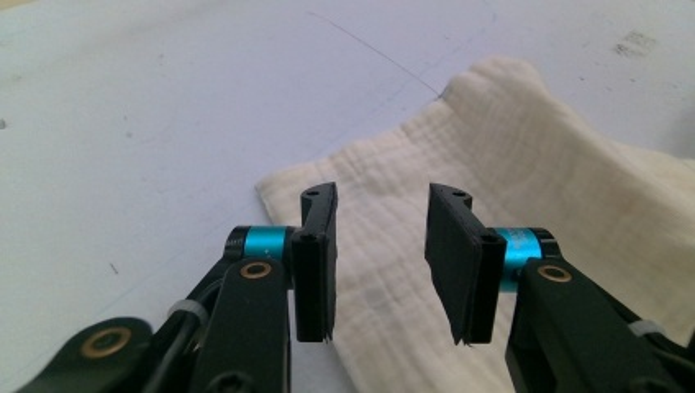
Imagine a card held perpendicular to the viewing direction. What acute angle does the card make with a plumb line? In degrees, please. 56°
